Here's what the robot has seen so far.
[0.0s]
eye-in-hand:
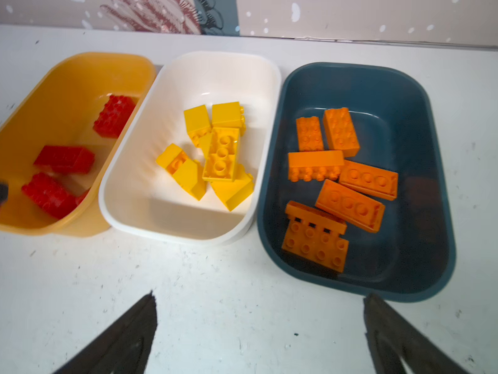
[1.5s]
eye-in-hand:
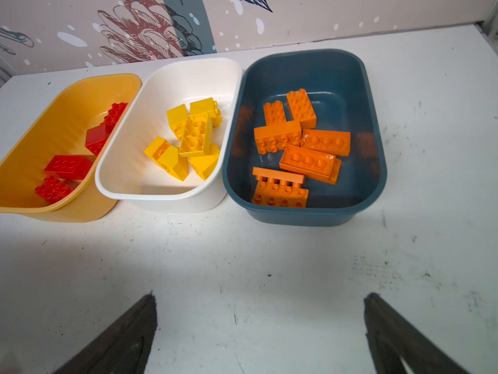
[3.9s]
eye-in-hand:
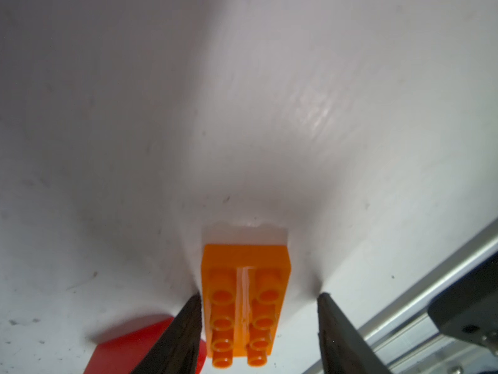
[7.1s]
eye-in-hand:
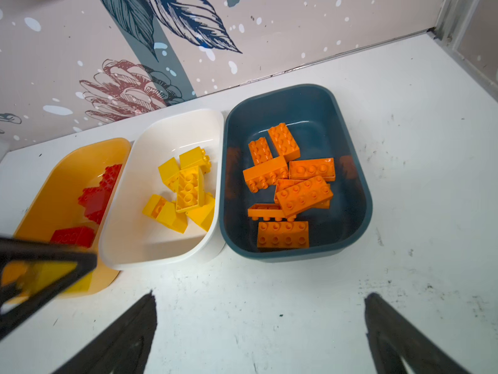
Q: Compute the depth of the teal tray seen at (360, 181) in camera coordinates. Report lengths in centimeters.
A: 22
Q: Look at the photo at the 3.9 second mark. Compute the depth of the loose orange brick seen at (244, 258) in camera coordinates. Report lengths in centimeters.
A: 8
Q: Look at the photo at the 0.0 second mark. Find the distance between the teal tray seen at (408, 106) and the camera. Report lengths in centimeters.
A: 24
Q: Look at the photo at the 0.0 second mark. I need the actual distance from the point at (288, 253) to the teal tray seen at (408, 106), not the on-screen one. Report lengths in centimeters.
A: 22
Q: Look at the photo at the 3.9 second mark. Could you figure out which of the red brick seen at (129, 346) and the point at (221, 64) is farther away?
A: red brick seen at (129, 346)
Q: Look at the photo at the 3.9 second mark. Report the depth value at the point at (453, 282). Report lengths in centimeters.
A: 9
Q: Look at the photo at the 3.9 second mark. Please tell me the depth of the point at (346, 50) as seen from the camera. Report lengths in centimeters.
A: 5
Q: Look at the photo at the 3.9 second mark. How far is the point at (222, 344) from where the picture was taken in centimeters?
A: 9
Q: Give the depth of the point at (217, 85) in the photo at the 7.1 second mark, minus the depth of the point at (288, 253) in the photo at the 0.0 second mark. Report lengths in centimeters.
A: 30
